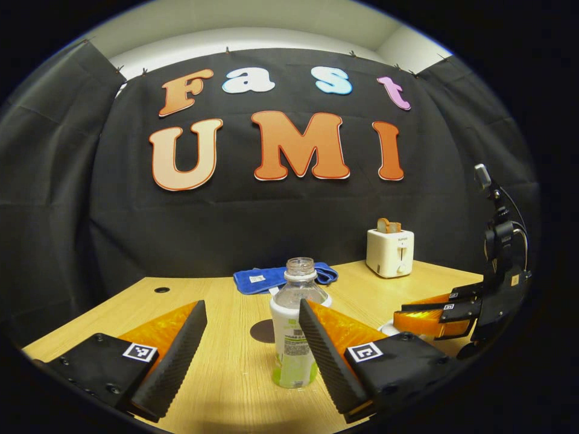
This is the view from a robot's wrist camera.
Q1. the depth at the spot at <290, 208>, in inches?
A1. 26.8 in

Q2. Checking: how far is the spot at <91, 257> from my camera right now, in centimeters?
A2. 47.3 cm

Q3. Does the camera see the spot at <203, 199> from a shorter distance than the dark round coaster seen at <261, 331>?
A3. no

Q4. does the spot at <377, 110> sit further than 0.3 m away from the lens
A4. yes

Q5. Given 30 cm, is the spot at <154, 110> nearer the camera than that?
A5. no

